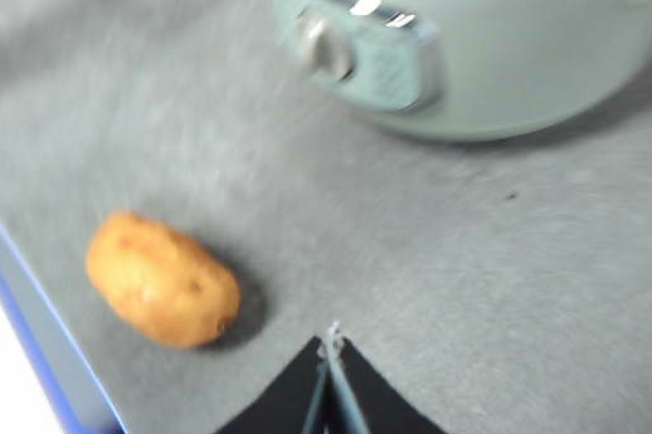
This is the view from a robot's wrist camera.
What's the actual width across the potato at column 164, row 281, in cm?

5.8 centimetres

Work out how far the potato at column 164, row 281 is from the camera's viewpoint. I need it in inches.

Approximately 11.7 inches.

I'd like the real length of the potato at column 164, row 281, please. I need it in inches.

I'd put the potato at column 164, row 281 at 3.7 inches.

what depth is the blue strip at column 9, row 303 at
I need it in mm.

Somewhere near 367 millimetres.

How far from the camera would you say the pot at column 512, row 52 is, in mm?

Maybe 277 millimetres.

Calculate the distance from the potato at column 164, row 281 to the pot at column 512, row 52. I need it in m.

Roughly 0.210 metres.

